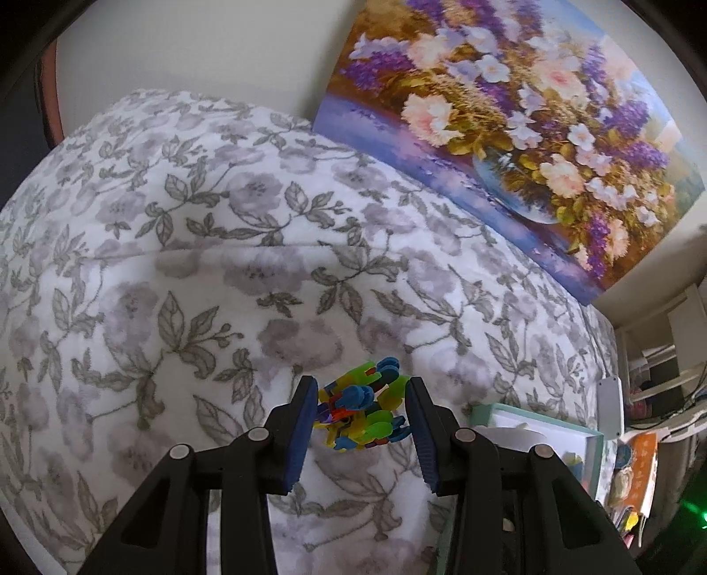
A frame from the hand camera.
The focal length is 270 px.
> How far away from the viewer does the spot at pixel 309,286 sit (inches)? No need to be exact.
9 inches, roughly.
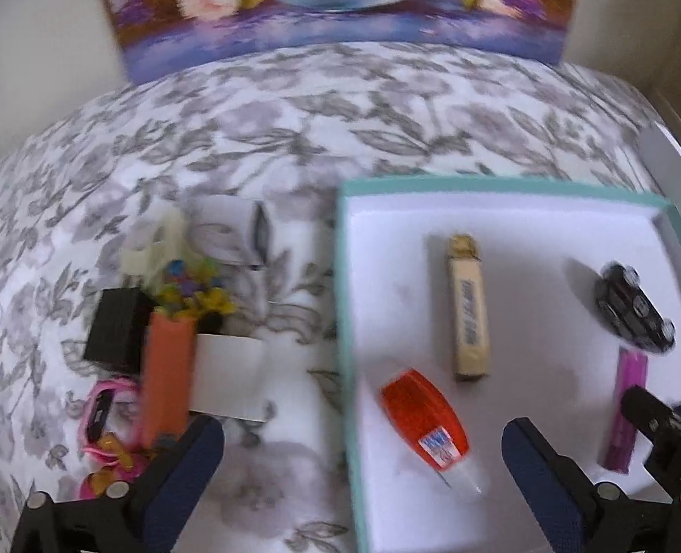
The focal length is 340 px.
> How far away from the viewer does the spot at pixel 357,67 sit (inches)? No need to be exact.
12 inches, roughly.
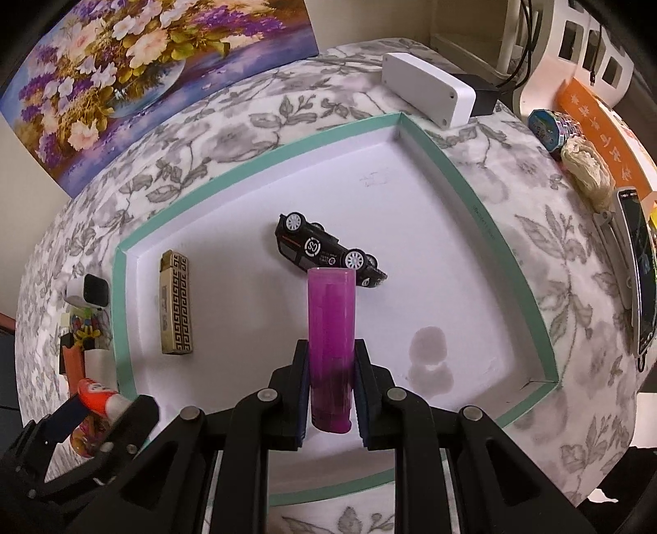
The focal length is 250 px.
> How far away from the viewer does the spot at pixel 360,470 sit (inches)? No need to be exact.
5 inches, roughly.
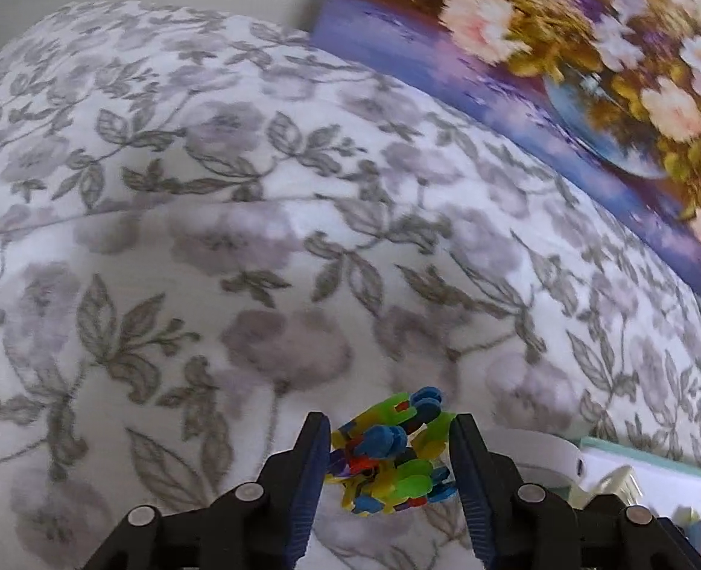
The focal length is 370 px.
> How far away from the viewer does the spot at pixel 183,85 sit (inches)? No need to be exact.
11 inches, roughly.
